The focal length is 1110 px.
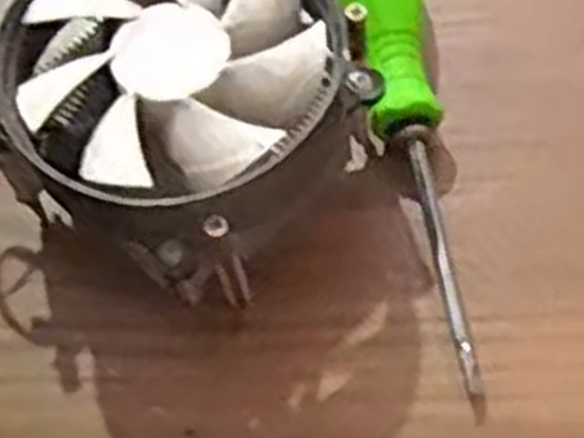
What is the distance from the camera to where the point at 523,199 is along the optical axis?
34.9cm

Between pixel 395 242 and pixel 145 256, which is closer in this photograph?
pixel 145 256

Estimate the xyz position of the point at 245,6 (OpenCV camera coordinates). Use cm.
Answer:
(-1.3, -5.9, 31.2)

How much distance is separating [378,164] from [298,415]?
86mm

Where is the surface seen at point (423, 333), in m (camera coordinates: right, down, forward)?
(0.039, 0.034, 0.330)

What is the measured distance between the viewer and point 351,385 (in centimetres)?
32.5

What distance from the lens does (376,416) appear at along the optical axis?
31.9cm

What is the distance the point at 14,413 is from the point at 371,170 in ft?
0.431

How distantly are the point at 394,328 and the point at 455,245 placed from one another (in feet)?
0.109

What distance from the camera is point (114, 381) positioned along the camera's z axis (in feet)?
1.094

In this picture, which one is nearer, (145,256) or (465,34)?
(145,256)

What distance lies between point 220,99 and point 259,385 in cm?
8.6

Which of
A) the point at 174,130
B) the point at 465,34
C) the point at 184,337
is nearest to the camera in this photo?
the point at 174,130

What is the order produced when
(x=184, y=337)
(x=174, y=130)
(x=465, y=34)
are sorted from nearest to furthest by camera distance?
(x=174, y=130) → (x=184, y=337) → (x=465, y=34)

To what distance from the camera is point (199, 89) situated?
300 millimetres

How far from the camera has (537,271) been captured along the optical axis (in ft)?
1.104

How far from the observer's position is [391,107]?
341mm

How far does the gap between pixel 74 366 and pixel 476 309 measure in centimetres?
12.1

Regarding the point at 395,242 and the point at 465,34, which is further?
the point at 465,34

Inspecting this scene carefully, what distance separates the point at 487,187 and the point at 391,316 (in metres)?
0.055

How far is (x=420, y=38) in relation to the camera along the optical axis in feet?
1.201

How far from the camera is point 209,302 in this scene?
333 mm

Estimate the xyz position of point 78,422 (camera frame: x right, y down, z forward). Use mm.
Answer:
(-62, 59, 329)
